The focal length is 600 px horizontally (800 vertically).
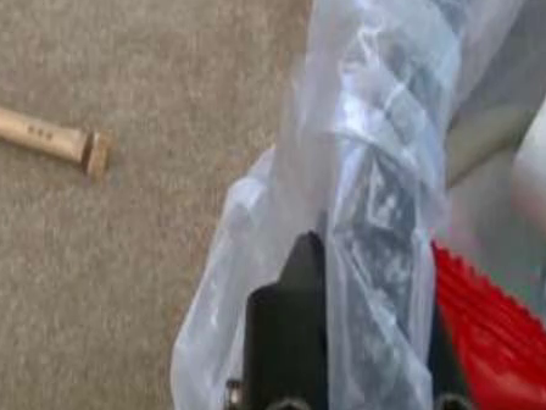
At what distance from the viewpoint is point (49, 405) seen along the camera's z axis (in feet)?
1.250

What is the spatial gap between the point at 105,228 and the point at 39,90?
0.114m

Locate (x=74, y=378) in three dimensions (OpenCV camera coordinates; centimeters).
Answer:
(-13.3, 8.8, 39.2)

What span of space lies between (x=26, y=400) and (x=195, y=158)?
0.194 m

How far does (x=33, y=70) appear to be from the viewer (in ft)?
1.641

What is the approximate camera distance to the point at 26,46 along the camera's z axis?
0.510 m

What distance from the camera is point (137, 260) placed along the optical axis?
0.441m

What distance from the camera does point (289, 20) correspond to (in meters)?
0.586

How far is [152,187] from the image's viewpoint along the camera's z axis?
47.2 centimetres

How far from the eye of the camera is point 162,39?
0.543m

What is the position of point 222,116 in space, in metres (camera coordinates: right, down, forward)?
(-0.043, -0.056, 0.518)

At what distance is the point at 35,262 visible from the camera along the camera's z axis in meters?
0.424

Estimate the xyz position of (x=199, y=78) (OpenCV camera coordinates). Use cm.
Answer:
(-6.4, -8.2, 53.1)

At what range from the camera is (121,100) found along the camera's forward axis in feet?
1.653

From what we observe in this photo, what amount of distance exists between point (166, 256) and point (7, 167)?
0.132 meters

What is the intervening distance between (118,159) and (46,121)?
0.062 metres
